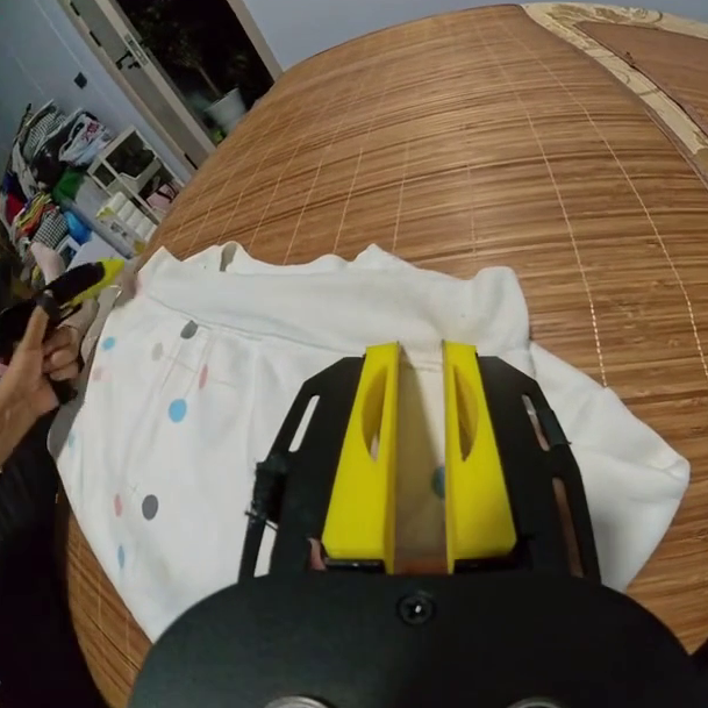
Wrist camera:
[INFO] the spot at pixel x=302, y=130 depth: 53.4 centimetres
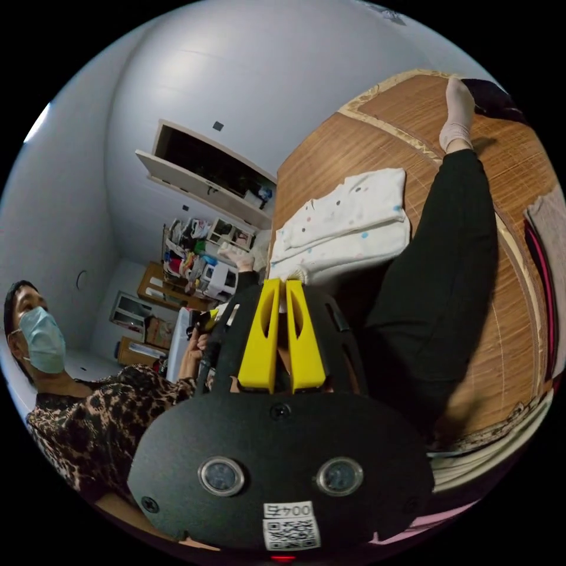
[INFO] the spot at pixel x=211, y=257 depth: 302.8 centimetres
